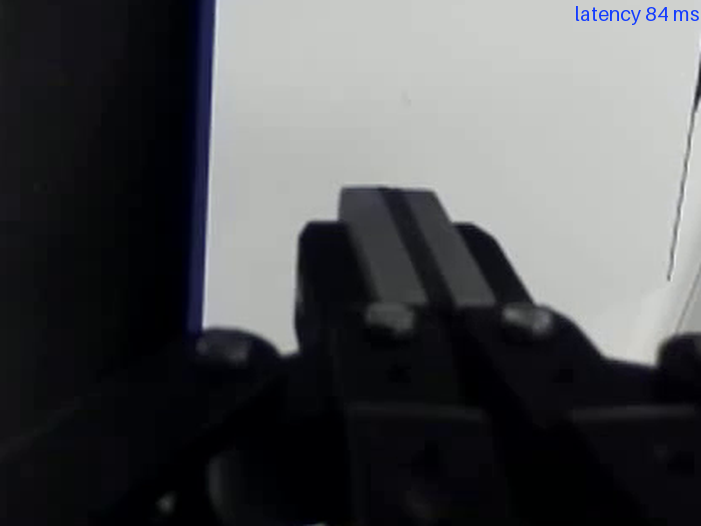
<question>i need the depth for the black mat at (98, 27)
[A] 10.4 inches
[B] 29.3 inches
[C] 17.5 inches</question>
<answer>A</answer>
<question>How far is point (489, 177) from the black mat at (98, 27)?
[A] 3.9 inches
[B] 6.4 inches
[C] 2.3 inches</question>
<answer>B</answer>
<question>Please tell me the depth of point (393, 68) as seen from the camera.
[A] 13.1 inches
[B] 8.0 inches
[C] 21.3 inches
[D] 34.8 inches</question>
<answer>A</answer>
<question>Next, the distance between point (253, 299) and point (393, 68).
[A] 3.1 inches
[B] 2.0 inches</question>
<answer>A</answer>
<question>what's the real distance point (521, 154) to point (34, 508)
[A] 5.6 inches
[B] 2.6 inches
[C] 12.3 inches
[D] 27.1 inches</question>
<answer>C</answer>
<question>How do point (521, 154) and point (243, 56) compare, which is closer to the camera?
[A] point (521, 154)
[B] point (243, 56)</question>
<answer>B</answer>
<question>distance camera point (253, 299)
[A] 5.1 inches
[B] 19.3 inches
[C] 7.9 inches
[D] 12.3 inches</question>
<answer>D</answer>
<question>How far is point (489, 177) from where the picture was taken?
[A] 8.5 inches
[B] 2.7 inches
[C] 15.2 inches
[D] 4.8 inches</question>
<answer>C</answer>
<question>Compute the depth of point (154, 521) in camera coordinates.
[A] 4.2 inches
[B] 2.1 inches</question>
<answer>A</answer>
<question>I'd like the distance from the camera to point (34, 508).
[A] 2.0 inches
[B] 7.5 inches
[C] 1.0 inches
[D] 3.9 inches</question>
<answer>D</answer>
